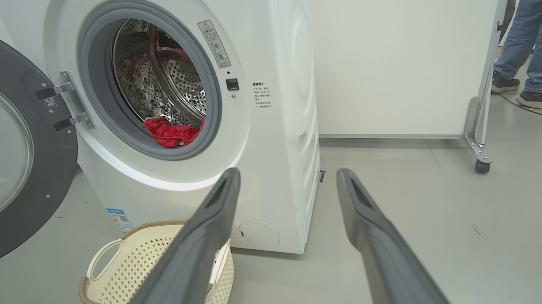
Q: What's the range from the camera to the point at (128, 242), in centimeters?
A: 61.0 cm
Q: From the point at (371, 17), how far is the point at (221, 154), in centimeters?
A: 73.5 cm
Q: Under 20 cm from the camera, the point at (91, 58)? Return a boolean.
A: false
